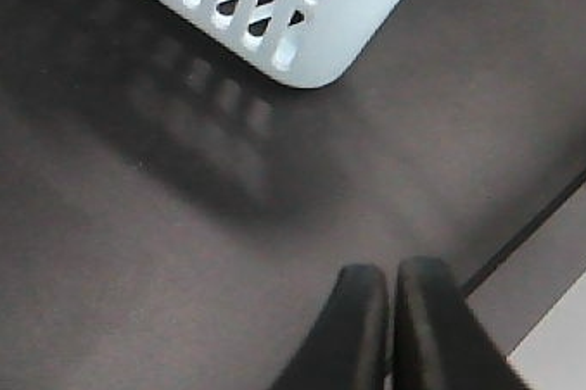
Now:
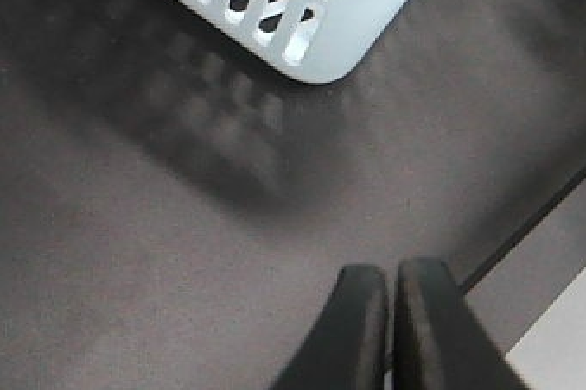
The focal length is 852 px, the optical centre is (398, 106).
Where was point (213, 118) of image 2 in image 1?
[202, 124]
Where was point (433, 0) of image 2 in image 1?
[426, 4]
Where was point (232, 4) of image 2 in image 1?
[219, 8]
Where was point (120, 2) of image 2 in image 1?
[107, 7]
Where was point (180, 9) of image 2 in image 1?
[166, 13]
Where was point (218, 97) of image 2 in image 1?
[206, 103]
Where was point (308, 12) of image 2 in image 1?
[297, 16]
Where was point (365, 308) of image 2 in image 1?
on the gripper
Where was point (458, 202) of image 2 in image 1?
[451, 209]
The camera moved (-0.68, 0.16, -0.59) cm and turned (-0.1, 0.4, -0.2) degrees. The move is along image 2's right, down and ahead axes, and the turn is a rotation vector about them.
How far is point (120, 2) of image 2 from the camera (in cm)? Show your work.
Match in image 1: (107, 7)
Lens distortion: small
Without the rotation = (107, 7) rotated by (0.1, -0.4, 0.2) degrees = (101, 4)
Disparity in x = 101 - 120 = -19 px
Pixels from centre = 101 - 398 = -297 px
Depth = (focal length * move right - pixels from centre * move ahead) / disparity = (852 * (-0.68) - (-297) * (-0.59)) / (-19) = (-579.36 - 175.23) / (-19) = -754.59 / (-19) = 39.7 cm
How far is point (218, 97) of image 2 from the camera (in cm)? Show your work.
Match in image 1: (206, 103)
Lens distortion: small
Without the rotation = (206, 103) rotated by (0.1, -0.4, 0.2) degrees = (200, 101)
Disparity in x = 200 - 218 = -18 px
Pixels from centre = 200 - 398 = -198 px
Depth = (focal length * move right - pixels from centre * move ahead) / disparity = (852 * (-0.68) - (-198) * (-0.59)) / (-18) = (-579.36 - 116.82) / (-18) = -696.18 / (-18) = 38.7 cm
